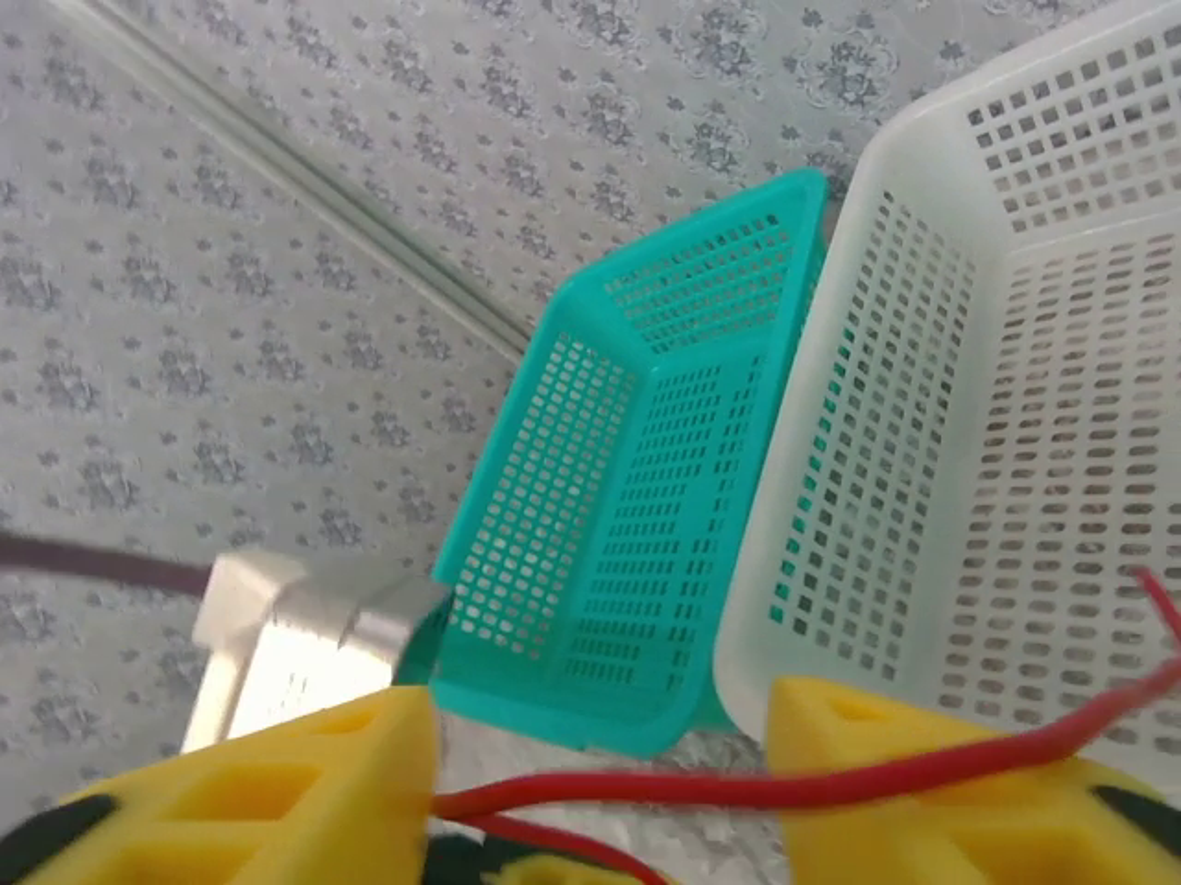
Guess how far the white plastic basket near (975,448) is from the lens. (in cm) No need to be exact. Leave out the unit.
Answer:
37
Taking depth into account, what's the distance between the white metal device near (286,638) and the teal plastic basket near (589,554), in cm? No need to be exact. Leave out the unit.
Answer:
44
